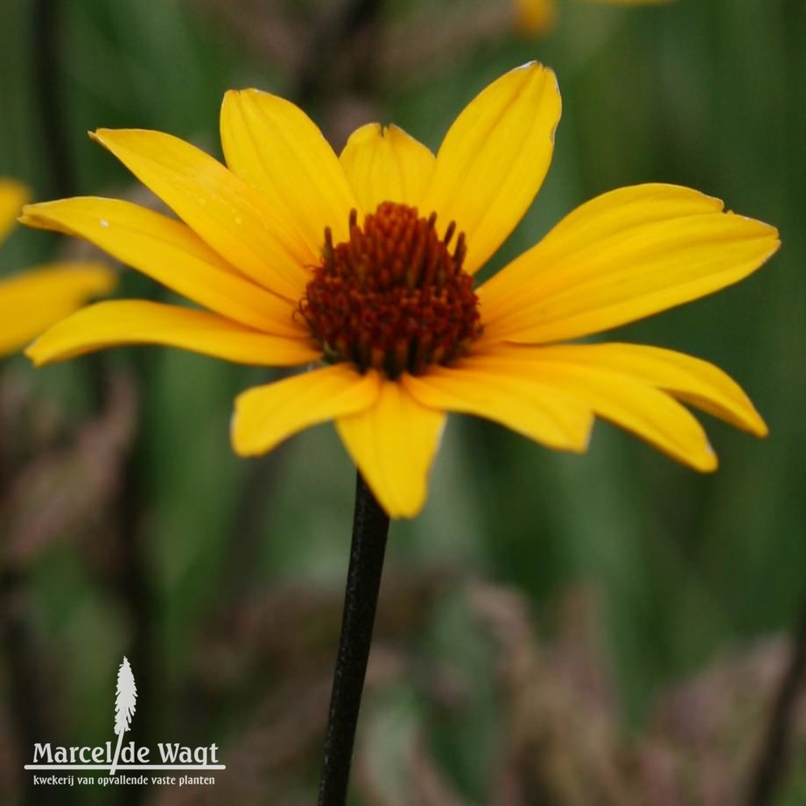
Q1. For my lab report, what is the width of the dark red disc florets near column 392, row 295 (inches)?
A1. Looks like 0.7 in.

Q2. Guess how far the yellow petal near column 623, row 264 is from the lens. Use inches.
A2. Close to 7.7 in.

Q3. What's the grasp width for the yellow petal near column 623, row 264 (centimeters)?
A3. I'd say 1.2 cm.

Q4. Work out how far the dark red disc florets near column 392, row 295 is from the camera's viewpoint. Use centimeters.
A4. Looks like 19.7 cm.

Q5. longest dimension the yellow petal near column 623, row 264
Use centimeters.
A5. It comes to about 2.9 cm.

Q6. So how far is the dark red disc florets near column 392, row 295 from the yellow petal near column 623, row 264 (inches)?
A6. 0.9 in

